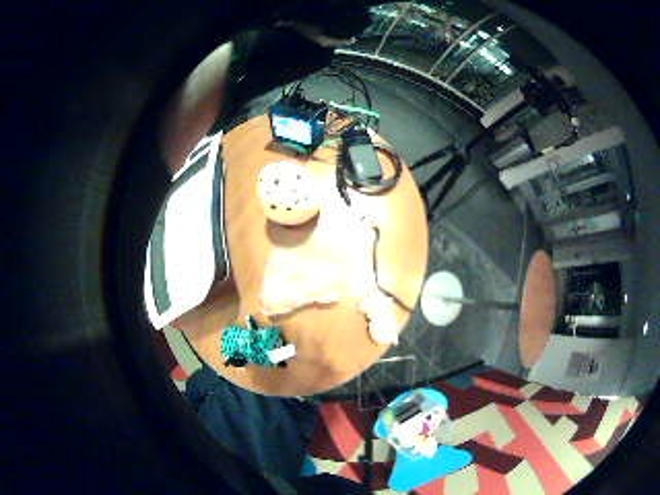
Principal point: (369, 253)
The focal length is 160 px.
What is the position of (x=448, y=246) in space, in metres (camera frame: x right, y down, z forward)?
(0.786, -0.065, 1.449)

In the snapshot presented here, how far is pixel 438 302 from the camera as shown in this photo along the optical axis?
1.272 metres

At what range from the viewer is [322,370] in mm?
261

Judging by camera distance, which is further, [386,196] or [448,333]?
[448,333]

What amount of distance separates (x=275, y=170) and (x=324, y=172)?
0.500 ft

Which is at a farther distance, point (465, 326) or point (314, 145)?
point (465, 326)

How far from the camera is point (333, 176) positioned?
339mm

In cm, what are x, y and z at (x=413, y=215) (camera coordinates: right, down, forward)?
(11.0, -9.3, 37.5)

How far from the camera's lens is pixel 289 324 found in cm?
26.8

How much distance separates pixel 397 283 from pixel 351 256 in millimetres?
114

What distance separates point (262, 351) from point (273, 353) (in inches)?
0.83

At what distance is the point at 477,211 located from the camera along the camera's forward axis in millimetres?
1591

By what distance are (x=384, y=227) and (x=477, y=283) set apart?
5.162 ft

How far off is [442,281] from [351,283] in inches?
48.32

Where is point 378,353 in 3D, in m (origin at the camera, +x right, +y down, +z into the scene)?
(0.019, 0.214, 0.294)

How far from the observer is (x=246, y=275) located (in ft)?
0.861

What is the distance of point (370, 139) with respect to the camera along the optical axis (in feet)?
1.092

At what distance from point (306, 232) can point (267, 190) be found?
0.122m

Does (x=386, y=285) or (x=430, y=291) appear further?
(x=430, y=291)

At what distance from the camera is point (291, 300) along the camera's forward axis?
10.96 inches

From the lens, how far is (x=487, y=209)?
1.628 metres
